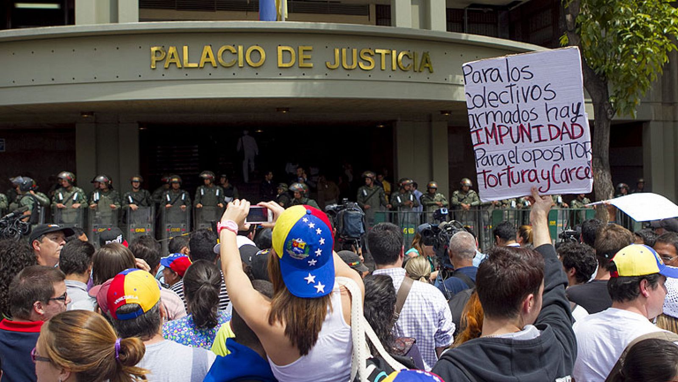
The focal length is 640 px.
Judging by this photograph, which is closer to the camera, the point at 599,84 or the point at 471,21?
the point at 599,84

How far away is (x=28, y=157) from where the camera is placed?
19.4 meters

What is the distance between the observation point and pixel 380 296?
10.7 ft

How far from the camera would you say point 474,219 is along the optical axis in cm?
1445

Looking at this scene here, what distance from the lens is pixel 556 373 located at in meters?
2.53

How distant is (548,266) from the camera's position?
3059 millimetres

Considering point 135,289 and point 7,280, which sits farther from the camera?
point 7,280

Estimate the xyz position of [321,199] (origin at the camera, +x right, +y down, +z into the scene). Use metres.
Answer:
(-0.55, 0.28, 20.03)

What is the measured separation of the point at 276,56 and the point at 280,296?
12.4 meters

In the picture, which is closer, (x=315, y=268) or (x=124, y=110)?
(x=315, y=268)

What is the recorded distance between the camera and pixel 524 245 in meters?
7.62

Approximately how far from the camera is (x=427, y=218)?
563 inches

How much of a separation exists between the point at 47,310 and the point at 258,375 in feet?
4.81

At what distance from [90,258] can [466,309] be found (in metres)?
3.05

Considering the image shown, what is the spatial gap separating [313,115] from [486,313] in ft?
53.9

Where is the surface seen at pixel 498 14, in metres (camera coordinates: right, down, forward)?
(6.10, -6.73, 24.42)

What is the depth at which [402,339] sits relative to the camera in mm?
3293

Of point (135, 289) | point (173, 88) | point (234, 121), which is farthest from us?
point (234, 121)

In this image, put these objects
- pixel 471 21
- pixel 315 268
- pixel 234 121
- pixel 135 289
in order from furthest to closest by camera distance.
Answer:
pixel 471 21 > pixel 234 121 > pixel 135 289 > pixel 315 268

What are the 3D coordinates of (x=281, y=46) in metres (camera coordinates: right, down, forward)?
(-1.30, -3.25, 14.38)

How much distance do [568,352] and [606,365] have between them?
2.51ft

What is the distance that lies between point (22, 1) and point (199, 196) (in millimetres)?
9890

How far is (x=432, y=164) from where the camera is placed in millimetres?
18578
